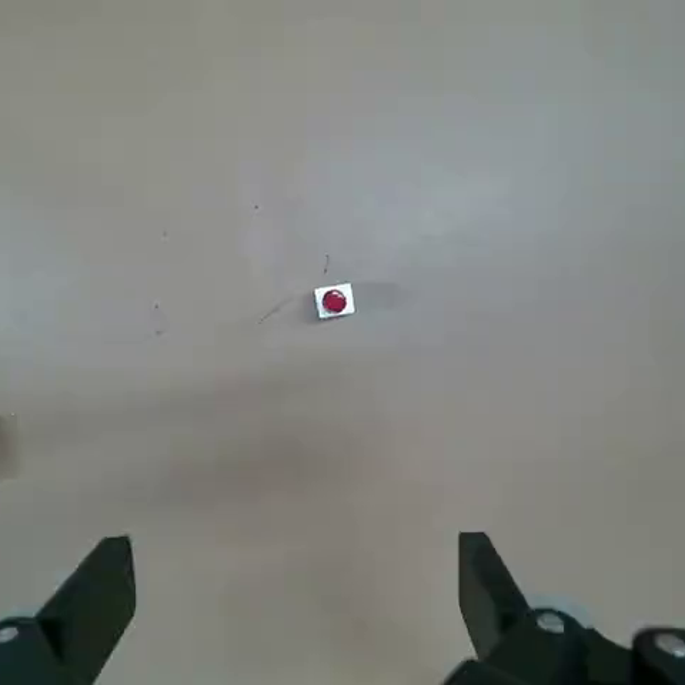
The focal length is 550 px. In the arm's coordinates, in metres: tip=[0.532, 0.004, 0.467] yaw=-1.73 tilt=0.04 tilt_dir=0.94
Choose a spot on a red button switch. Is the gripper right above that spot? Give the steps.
Red button switch: pixel (331, 300)
Going straight down, the gripper lands at: (340, 353)
Error right in the image ≈ -0.009 m
Error up in the image ≈ 0.059 m
Image right, in the arm's axes = (cos(yaw), sin(yaw)) = (cos(-1.73), sin(-1.73)) = (-0.159, -0.987)
Image up, in the arm's axes = (-sin(yaw), cos(yaw)) = (0.987, -0.159)
Move = error right × image right + error up × image up = -0.009 × (-0.159, -0.987) + 0.059 × (0.987, -0.159) = (0.060, 0.000) m
New position = tip + move = (0.532, 0.004) + (0.060, 0.000) = (0.592, 0.004) m
Length of the move = √(0.060² + 0.000²) = 0.060 m
Lined up (within 0.02 m)? 0.060 ≥ 0.02, so no
